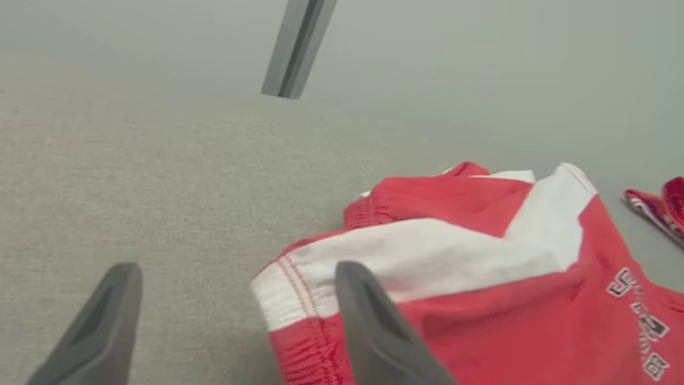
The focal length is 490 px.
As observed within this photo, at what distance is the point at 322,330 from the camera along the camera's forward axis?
0.155 metres

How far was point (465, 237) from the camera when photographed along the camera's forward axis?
0.599 feet

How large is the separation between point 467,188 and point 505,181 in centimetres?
2.7

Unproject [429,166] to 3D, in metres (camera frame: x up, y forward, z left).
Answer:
(0.021, 0.435, -0.071)

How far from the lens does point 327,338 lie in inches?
6.10

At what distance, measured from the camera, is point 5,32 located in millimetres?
621

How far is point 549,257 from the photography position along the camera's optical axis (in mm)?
210

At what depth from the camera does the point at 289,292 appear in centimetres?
15.5

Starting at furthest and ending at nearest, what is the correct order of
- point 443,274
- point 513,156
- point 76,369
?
point 513,156 > point 443,274 > point 76,369

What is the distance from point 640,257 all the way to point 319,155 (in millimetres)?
278

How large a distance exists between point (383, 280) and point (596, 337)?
0.139 metres

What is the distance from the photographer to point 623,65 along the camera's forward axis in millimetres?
979

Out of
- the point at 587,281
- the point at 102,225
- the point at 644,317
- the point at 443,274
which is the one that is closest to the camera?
the point at 443,274

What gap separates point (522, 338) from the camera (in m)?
0.219

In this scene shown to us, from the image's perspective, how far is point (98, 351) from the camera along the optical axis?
0.231 feet

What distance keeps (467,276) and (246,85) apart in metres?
0.668

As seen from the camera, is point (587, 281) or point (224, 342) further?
point (587, 281)

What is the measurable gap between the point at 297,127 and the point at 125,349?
13.43 inches

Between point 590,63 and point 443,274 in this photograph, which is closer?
point 443,274

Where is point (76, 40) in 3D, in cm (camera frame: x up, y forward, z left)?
(22.1, 66.0, 37.7)

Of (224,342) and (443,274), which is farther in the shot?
(224,342)

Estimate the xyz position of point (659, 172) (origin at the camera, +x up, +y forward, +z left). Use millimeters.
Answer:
(38, 1174, -669)

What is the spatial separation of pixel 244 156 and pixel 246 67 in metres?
0.475
